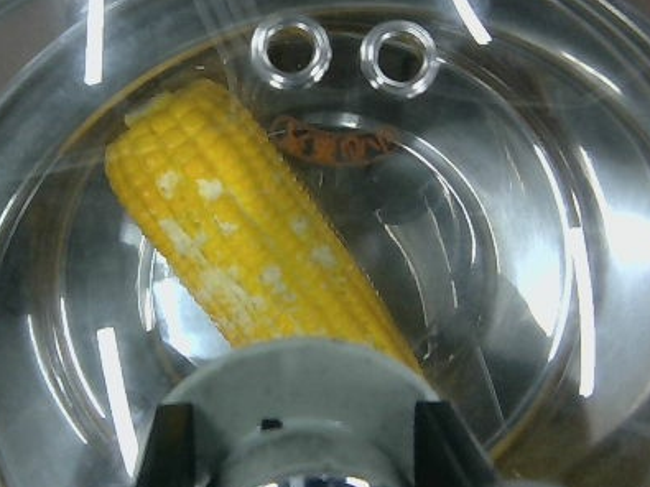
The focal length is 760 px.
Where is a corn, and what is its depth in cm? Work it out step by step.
Pixel: (198, 173)
Opposite edges: (195, 298), (318, 208)
Size in pixels = sqrt((318 - 195)^2 + (298 - 208)^2) = 152 px
True size: about 4.7 cm
Distance = focal length * true size / size in pixels = 760 * 4.7 / 152 = 23.5 cm
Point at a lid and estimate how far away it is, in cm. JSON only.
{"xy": [15, 308], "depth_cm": 24.8}
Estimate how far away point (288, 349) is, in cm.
15.4
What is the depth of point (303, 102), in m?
0.247
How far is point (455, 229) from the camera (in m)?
0.274
